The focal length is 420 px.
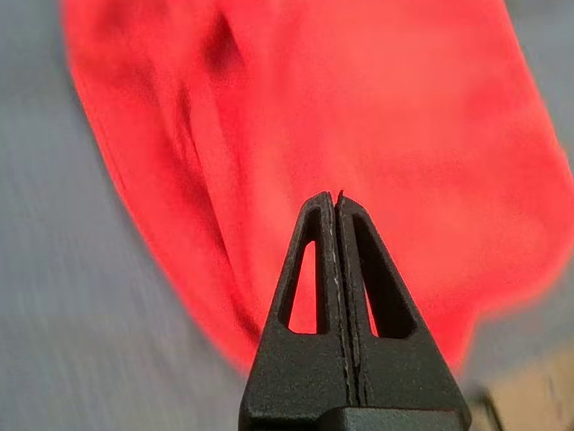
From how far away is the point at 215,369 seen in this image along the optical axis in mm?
229

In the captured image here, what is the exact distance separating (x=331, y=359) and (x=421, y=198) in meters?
0.198

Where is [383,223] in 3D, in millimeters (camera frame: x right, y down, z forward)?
(57, 5, 249)

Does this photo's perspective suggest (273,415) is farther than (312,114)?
No

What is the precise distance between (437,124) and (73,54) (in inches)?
8.15

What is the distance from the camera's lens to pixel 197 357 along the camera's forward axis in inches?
8.83

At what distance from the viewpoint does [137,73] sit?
0.698 ft

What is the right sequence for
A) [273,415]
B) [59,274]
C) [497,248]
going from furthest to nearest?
[497,248] → [59,274] → [273,415]

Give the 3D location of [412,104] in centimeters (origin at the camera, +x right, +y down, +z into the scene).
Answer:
(7.7, -6.9, 25.8)

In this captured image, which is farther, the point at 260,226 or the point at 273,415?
the point at 260,226

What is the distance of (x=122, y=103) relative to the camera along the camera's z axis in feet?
0.690

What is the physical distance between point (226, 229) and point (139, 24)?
112 mm

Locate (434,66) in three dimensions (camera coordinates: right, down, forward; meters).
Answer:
(0.092, -0.093, 0.261)

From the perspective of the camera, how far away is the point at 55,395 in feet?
0.656

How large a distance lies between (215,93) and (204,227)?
7.1 centimetres

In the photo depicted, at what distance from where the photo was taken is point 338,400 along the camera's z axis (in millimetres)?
71

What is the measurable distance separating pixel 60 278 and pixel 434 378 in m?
0.185

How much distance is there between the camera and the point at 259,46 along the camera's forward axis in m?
0.227

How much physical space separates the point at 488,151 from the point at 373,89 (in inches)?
3.47

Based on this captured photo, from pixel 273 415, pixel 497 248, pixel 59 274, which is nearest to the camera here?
pixel 273 415

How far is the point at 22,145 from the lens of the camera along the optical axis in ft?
0.647

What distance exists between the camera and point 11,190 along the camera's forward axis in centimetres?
19.6
